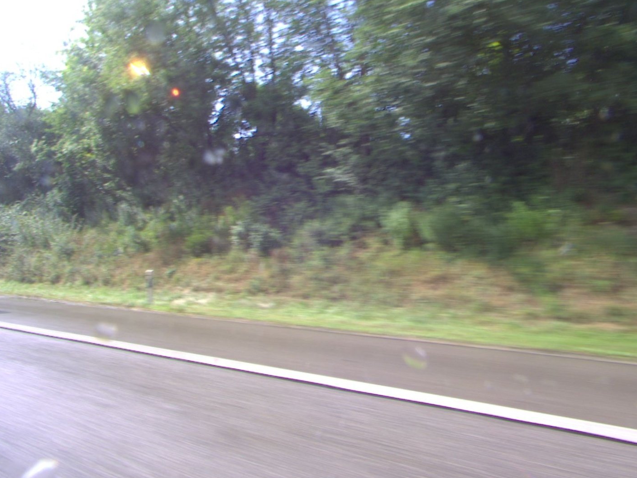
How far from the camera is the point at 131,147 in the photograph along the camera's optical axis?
26757mm

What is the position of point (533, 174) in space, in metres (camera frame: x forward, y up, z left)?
(13.22, 1.84, -6.38)

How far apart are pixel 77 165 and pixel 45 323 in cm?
1884

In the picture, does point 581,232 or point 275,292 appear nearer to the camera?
point 581,232

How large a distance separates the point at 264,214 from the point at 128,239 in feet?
23.1

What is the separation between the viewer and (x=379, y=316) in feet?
34.7

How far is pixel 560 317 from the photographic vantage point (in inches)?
360

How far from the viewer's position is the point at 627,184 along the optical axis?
11.3 meters

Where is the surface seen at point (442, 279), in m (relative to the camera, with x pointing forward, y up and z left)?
(11.24, -0.98, -3.14)

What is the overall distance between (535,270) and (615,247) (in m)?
1.72

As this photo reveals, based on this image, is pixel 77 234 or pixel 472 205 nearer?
pixel 472 205

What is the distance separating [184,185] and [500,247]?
16.2 m

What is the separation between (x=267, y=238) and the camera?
604 inches

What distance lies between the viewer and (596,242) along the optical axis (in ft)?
32.9

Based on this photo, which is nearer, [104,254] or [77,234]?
[104,254]

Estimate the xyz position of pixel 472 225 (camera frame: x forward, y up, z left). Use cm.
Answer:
(1177, 33, -408)

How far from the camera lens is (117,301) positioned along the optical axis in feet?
42.4

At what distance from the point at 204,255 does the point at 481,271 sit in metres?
10.2

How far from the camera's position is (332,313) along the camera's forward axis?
11.3m

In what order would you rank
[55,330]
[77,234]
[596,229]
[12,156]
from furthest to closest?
[12,156]
[77,234]
[596,229]
[55,330]

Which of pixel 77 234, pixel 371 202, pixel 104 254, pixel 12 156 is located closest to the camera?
pixel 371 202

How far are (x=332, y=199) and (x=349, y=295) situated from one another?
4.96 meters

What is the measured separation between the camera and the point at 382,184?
15.9m
